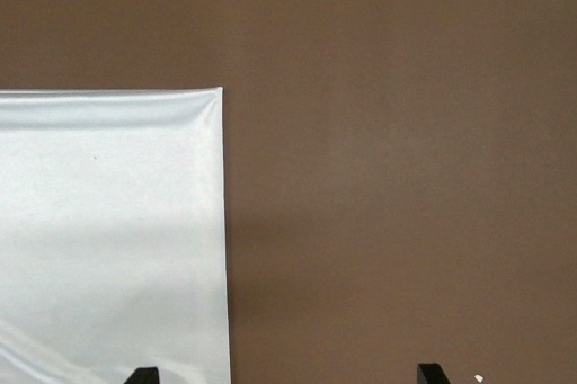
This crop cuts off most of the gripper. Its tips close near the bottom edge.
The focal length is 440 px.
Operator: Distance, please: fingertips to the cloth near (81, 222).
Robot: 44.0 centimetres
